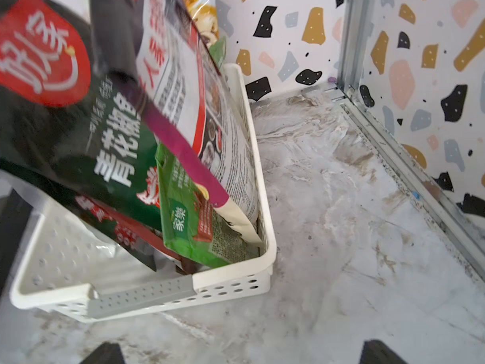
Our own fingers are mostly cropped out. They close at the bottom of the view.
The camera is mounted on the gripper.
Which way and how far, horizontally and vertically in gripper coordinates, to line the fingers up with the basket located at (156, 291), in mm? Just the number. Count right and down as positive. [-64, 52]
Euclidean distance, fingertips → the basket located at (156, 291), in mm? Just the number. 117
